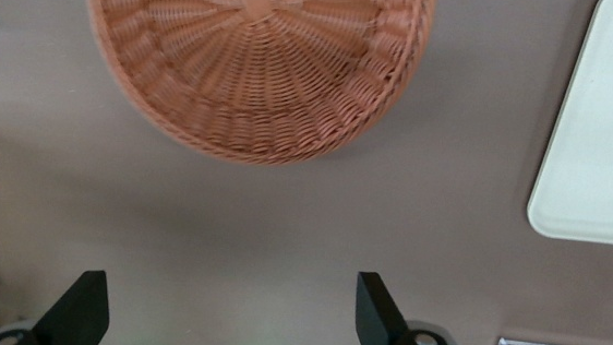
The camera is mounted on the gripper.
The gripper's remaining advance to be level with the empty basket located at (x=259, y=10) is 0.260 m.
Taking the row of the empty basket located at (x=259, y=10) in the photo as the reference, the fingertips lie below it.
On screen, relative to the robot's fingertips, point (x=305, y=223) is higher.
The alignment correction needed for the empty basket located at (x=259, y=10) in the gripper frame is 0.006 m to the right and 0.135 m up.
